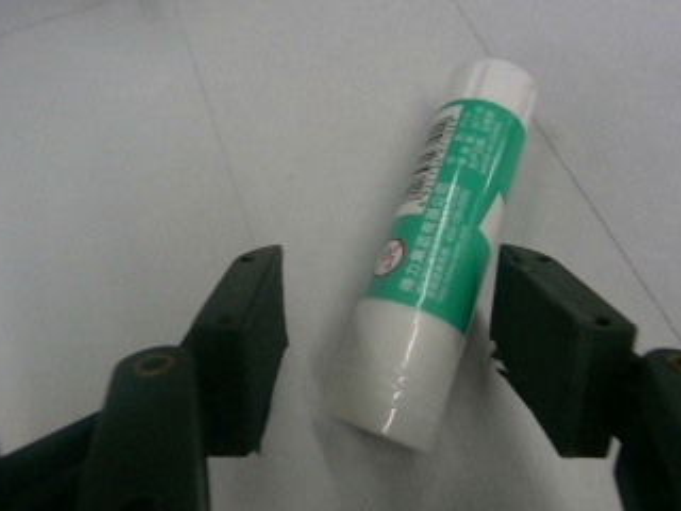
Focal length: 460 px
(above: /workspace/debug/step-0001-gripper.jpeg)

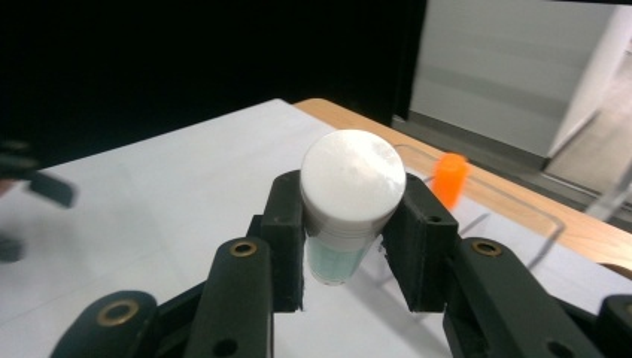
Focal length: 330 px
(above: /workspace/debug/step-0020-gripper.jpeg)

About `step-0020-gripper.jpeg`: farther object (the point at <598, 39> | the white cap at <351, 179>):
the point at <598, 39>
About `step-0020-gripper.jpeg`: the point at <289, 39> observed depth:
120.7 centimetres
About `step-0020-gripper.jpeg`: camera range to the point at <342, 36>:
139.2 centimetres
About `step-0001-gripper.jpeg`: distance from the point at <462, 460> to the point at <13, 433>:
11.1 centimetres
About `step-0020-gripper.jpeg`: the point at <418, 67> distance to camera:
178.6 centimetres
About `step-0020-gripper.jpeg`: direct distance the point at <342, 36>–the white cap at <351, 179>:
144.6 centimetres
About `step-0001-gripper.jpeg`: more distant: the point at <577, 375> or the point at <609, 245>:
the point at <609, 245>
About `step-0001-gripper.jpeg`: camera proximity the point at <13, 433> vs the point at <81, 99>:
the point at <13, 433>
